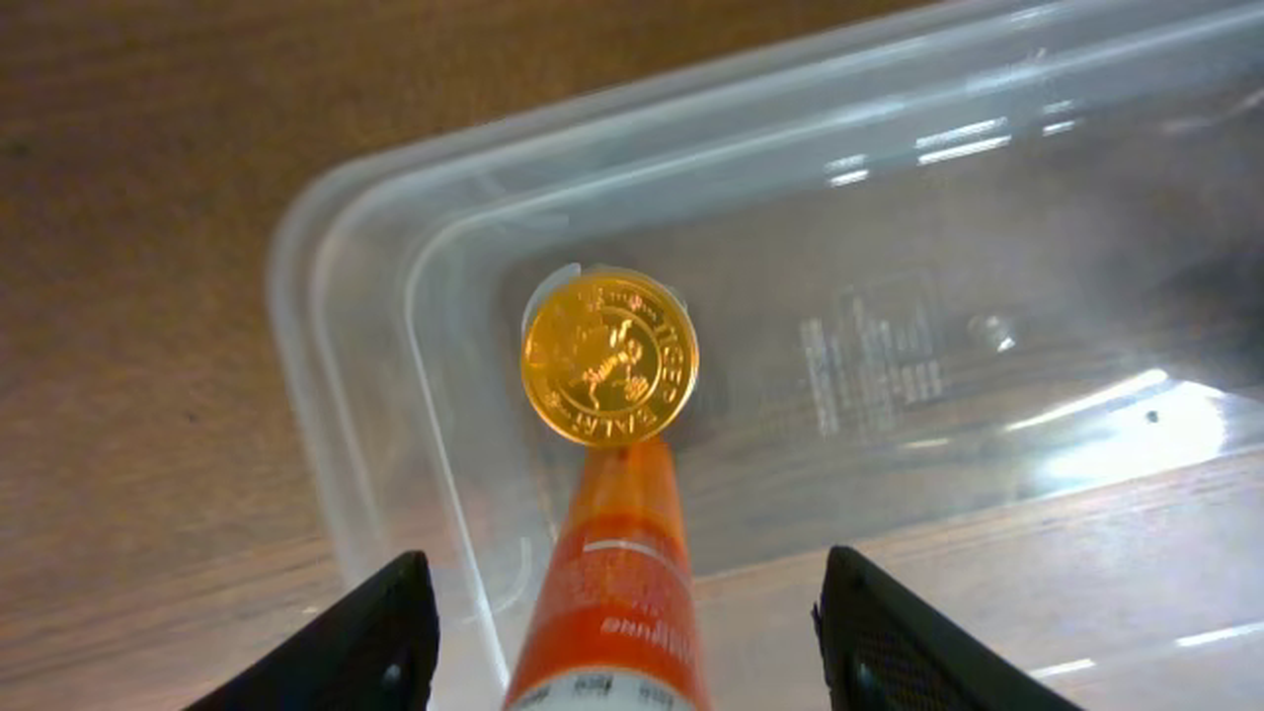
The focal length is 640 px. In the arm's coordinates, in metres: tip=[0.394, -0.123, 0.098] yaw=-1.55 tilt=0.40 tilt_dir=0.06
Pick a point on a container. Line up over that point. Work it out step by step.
Container: at (933, 196)
Spot straight below the gripper: (635, 447)
Offset right in the image ≈ 0.089 m
Offset up in the image ≈ 0.079 m
Image right, in the arm's axes = (cos(yaw), sin(yaw)) = (cos(-1.55), sin(-1.55)) = (0.021, -1.000)
Image up, in the arm's axes = (-sin(yaw), cos(yaw)) = (1.000, 0.021)
Move = offset right * image right + offset up * image up = 0.089 * (0.021, -1.000) + 0.079 * (1.000, 0.021) = (0.081, -0.087) m
Goal = tip + move = (0.394, -0.123) + (0.081, -0.087) = (0.475, -0.210) m
Length of the move = sqrt(0.081^2 + (-0.087)^2) = 0.119 m
Lined up already (within 0.02 m)? 0.119 >= 0.02, so no
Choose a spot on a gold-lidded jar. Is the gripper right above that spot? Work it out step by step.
Gold-lidded jar: at (607, 338)
Spot straight below the gripper: (635, 447)
Offset right in the image ≈ -0.006 m
Offset up in the image ≈ 0.036 m
Image right, in the arm's axes = (cos(yaw), sin(yaw)) = (cos(-1.55), sin(-1.55)) = (0.021, -1.000)
Image up, in the arm's axes = (-sin(yaw), cos(yaw)) = (1.000, 0.021)
Move = offset right * image right + offset up * image up = -0.006 * (0.021, -1.000) + 0.036 * (1.000, 0.021) = (0.036, 0.007) m
Goal = tip + move = (0.394, -0.123) + (0.036, 0.007) = (0.430, -0.116) m
Length of the move = sqrt(0.036^2 + 0.007^2) = 0.037 m
Lined up (within 0.02 m)? 0.037 >= 0.02, so no
